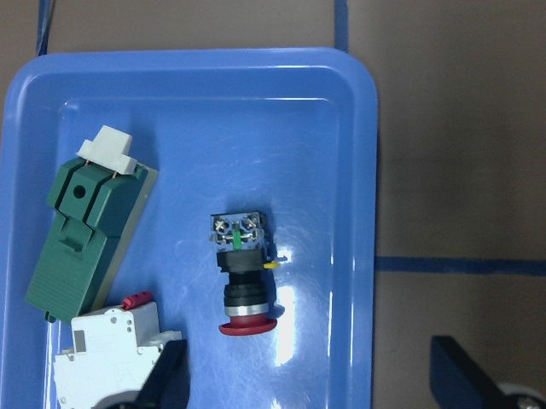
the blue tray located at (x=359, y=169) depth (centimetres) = 24.8
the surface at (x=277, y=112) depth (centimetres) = 28.4
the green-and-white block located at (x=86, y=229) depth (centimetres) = 26.8
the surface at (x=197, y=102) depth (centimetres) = 29.4
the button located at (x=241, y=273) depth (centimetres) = 26.0
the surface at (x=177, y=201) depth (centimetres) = 29.3
